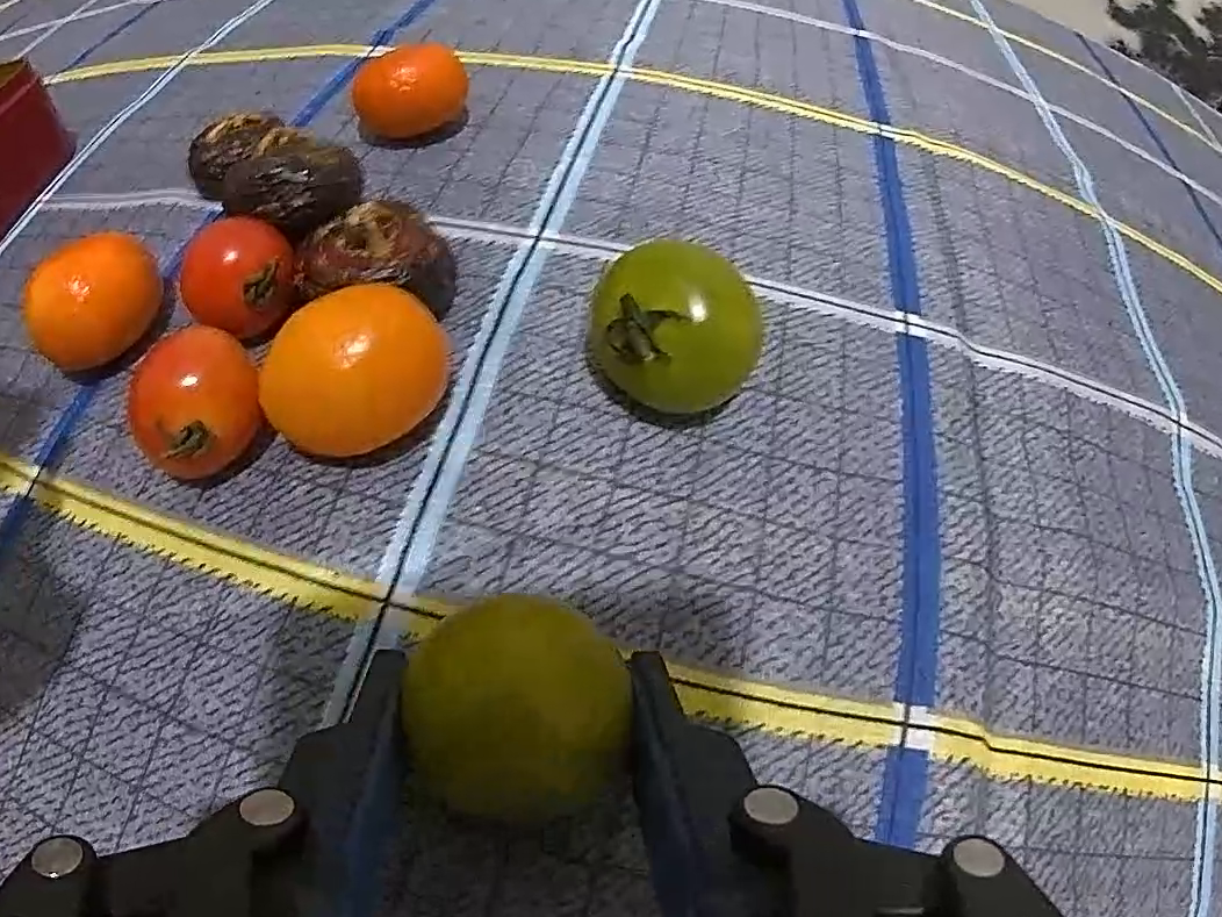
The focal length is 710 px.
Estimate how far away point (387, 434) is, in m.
0.14
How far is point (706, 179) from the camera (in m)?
0.20
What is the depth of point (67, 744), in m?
0.12
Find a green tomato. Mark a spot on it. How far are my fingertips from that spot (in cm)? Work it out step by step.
Where the fingertips would meet: at (520, 685), depth ~ 12.9 cm
Green tomato: at (678, 331), depth ~ 13.3 cm
Ahead = object depth - fingertip depth = 13.3 - 12.9 = 0.4 cm
Right of the fingertips ~ 3.1 cm
Down from the fingertips ~ -6.7 cm
Straight-line distance = sqrt(ahead**2 + right**2 + down**2) = sqrt(0.4**2 + 3.1**2 + (-6.7)**2) = 7.4 cm
